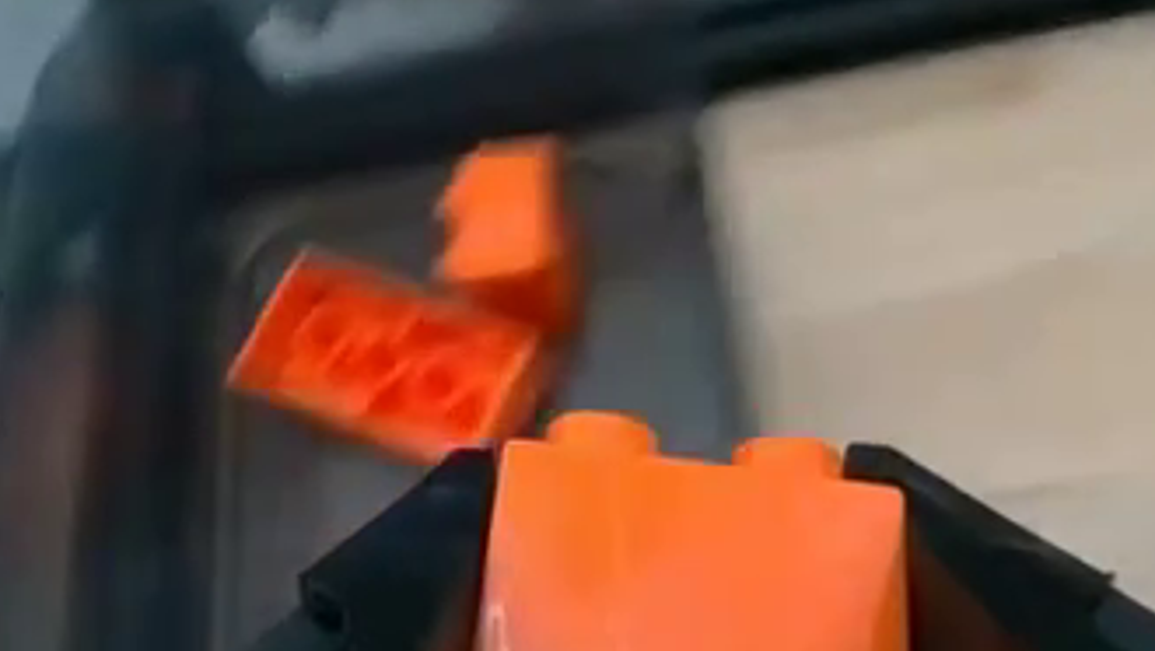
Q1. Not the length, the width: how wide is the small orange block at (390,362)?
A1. Approximately 3.6 centimetres.

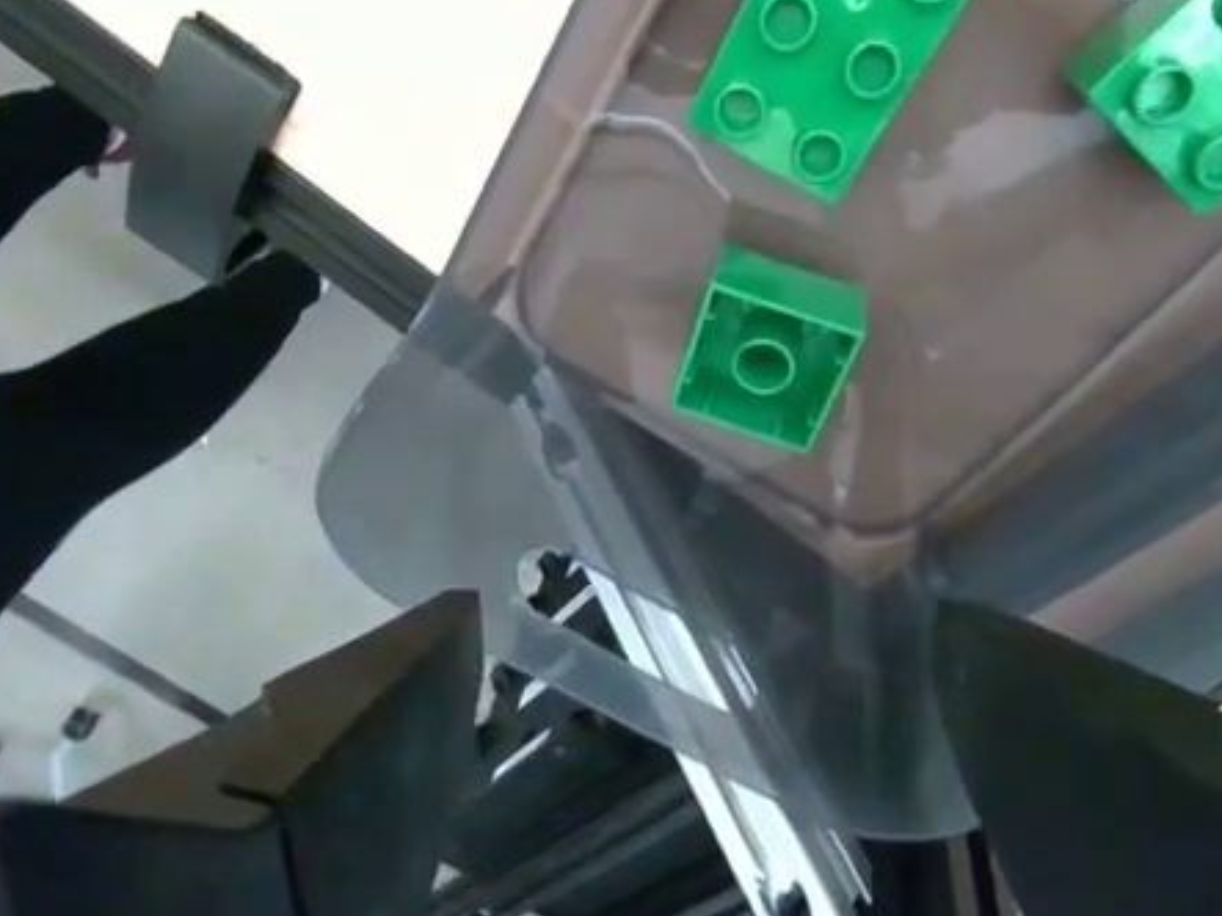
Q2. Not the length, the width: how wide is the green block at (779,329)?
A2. Approximately 3.3 centimetres.

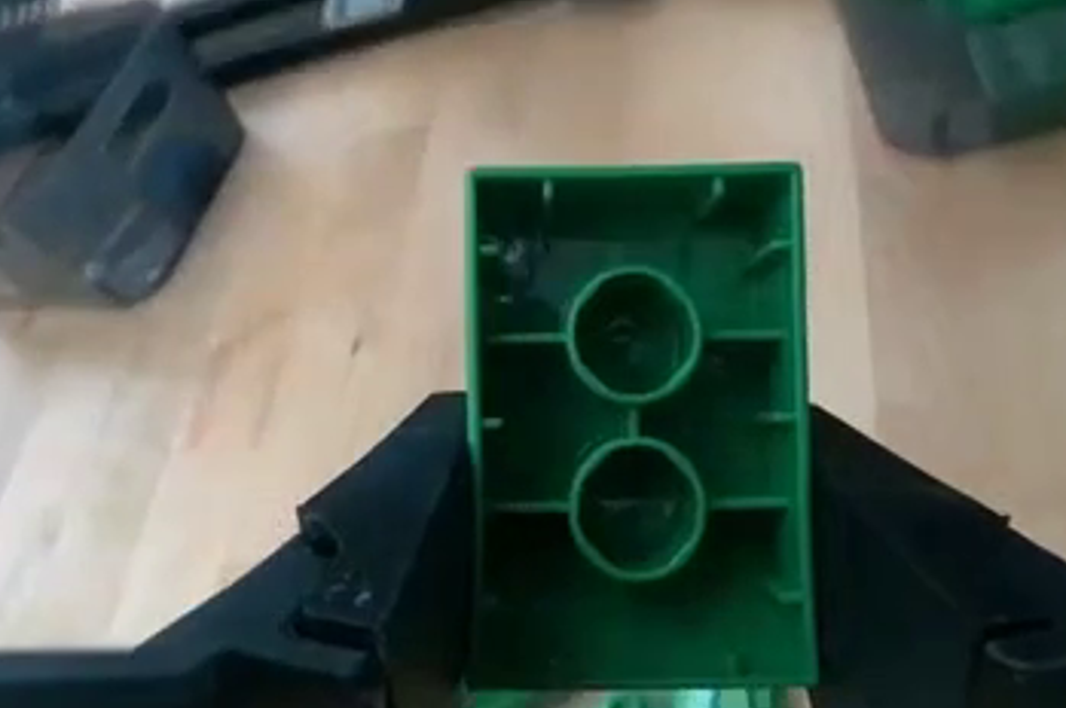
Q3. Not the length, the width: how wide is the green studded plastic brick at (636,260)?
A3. Approximately 3.1 centimetres.

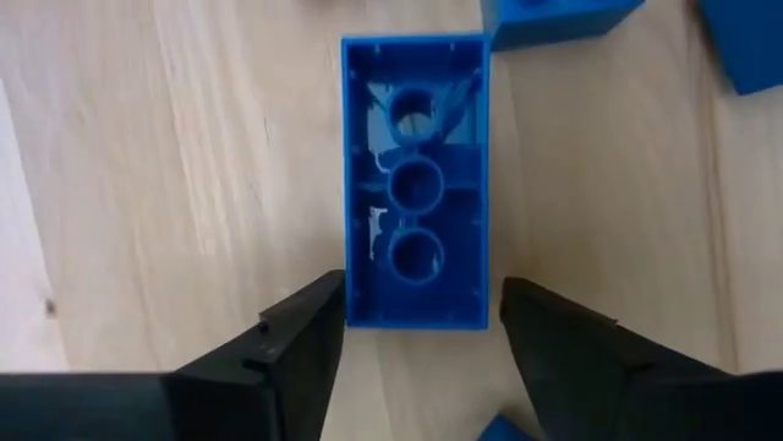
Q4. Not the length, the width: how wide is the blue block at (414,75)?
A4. Approximately 3.3 centimetres.

